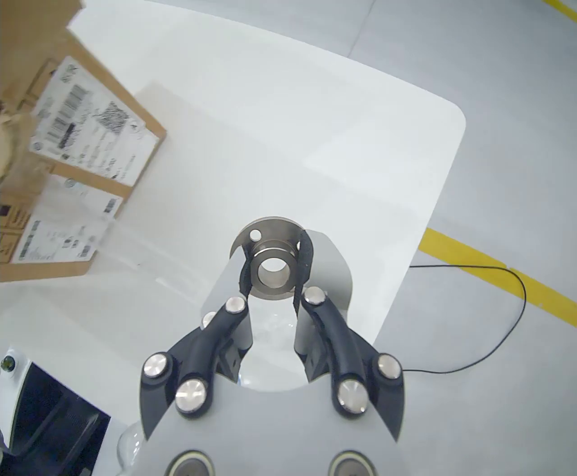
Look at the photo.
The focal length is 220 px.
Depth-wise, which is further back, the spot at pixel (328, 164) or the grey metal flanged bushing at (270, 229)? Answer: The spot at pixel (328, 164) is further away.
what depth is the spot at pixel (460, 77) at
I need it in inches. No need to be exact. Answer: Estimated at 34 inches.
closest to cam between the spot at pixel (217, 230) and the spot at pixel (435, 399)? Answer: That would be the spot at pixel (217, 230).
Report the depth value at the spot at pixel (464, 462). I need it in inches. No need to be exact. Answer: 30 inches or so.
What's the range from the camera to the spot at pixel (357, 86)? I need it in inches. No need to be exact. Answer: That's 11 inches.
i need the depth for the spot at pixel (102, 459)
I need it in inches. No need to be exact. Answer: Its depth is about 12 inches.
